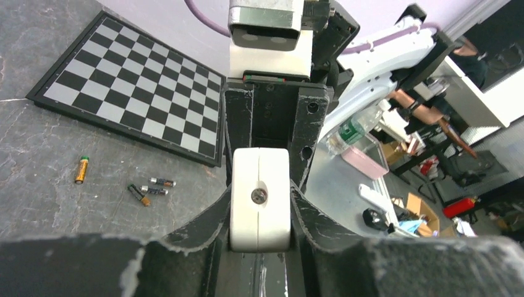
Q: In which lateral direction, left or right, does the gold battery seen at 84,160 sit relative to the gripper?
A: Left.
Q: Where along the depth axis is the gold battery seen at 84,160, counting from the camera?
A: About 389 millimeters.
